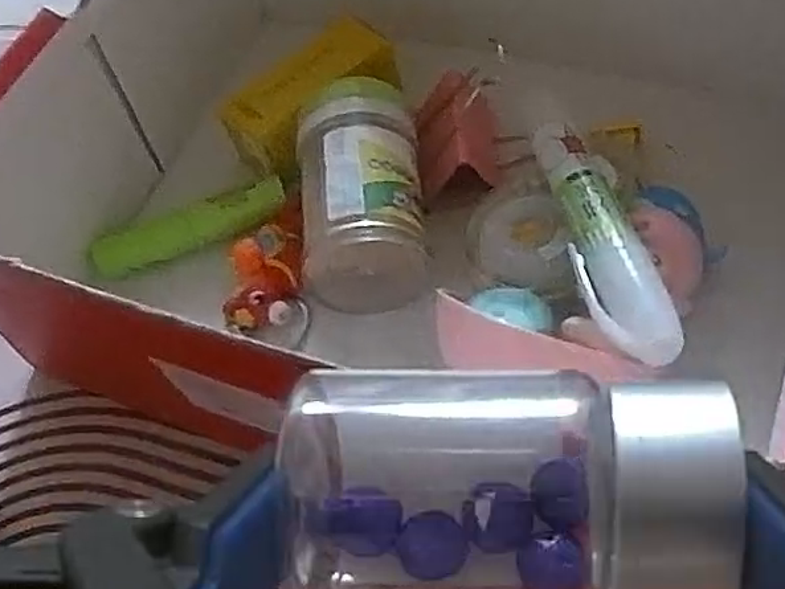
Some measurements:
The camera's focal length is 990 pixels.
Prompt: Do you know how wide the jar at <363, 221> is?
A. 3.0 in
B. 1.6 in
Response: B. 1.6 in

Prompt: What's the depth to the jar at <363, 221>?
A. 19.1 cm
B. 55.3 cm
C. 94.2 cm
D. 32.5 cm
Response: D. 32.5 cm

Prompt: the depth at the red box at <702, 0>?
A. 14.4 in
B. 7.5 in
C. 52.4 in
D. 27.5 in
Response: A. 14.4 in

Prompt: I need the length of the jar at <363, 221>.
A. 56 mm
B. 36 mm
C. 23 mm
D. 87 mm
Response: D. 87 mm

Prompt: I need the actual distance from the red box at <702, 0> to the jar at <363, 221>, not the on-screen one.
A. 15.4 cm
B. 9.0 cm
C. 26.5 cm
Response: A. 15.4 cm

